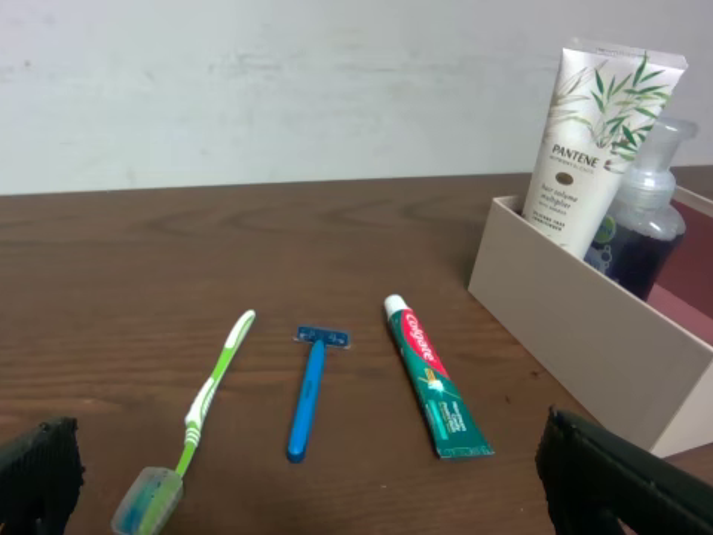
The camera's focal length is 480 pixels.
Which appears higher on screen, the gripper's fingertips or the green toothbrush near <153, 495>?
The gripper's fingertips are higher in the image.
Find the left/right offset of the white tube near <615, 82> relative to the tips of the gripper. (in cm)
It's 19.3 centimetres to the right.
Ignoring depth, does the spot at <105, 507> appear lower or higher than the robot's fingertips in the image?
In the image, the spot at <105, 507> appears lower than the robot's fingertips.
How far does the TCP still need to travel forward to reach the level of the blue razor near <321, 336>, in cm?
23.5 centimetres forward.
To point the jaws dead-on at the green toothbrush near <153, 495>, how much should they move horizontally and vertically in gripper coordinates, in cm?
Move the gripper 7.5 centimetres to the left and 14.1 centimetres down.
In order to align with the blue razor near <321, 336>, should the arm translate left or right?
right
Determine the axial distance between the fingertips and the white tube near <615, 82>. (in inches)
Roughly 9.6 inches ahead of the tips.
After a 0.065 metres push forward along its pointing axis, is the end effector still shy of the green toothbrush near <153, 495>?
Yep
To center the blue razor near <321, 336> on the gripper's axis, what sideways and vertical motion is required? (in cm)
To center the blue razor near <321, 336> on the tool axis, the gripper moves 1.5 centimetres to the right and 13.5 centimetres down.
